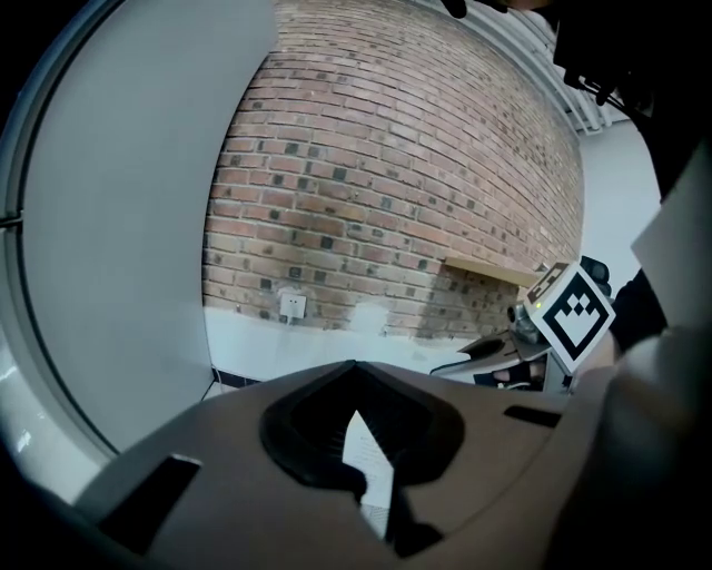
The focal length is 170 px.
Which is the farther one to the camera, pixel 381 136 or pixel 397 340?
pixel 397 340

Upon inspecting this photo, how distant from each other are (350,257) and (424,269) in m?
0.29

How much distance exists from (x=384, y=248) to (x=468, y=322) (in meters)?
0.59

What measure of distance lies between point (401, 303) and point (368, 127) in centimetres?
66.9

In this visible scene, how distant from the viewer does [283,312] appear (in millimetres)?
582

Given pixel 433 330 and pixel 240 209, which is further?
pixel 433 330

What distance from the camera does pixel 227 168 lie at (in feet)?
1.42

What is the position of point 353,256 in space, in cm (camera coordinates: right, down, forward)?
(-0.3, -8.8, 57.7)

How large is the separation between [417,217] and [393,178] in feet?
0.54

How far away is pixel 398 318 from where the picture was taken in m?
0.67

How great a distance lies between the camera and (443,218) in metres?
0.58

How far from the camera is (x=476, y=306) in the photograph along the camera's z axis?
71.8cm

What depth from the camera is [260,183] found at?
46.8cm

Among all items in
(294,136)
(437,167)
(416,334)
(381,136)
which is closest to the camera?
(294,136)

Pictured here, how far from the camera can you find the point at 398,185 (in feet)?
1.75

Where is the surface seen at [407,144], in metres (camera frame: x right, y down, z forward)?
(0.195, -0.503, 0.495)

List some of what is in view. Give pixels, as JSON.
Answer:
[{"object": "white printed strip", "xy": [366, 452]}]

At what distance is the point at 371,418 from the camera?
0.08 meters
